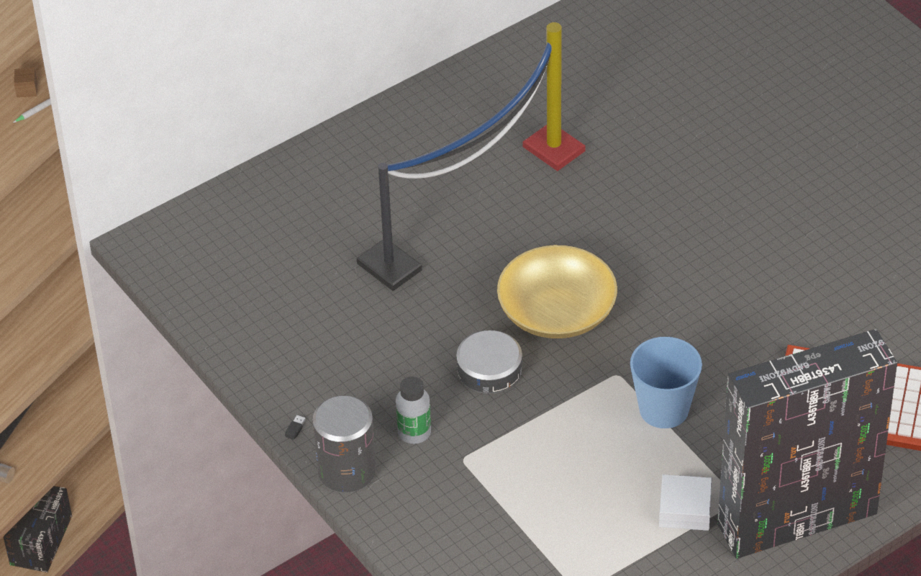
3D distance between the can at (345, 443) and the box at (805, 442)	0.57 meters
range to the box at (805, 442)	3.38 meters
depth of the spot at (824, 466)	3.43 meters
